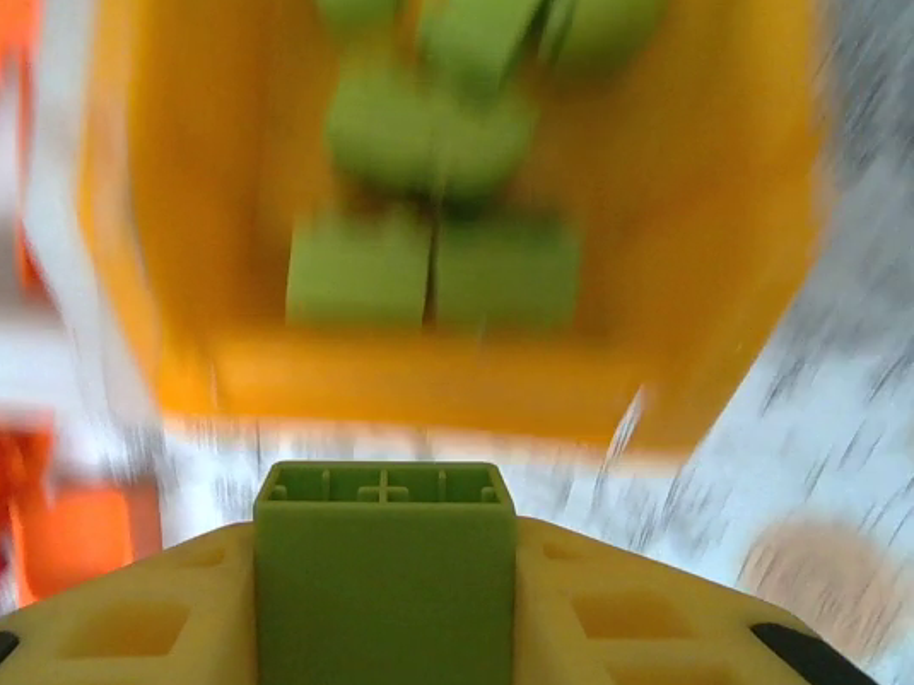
Give the along-axis distance from the fingertip plane to the orange-yellow container at (680, 163). Answer in mm. Roughly is fine. Digits only.
Answer:
67
Across and up/down, how far is the orange-yellow container at (680, 163) from where the TCP is pointing? Answer in mm. Roughly is fine.
Answer:
right 63, up 39
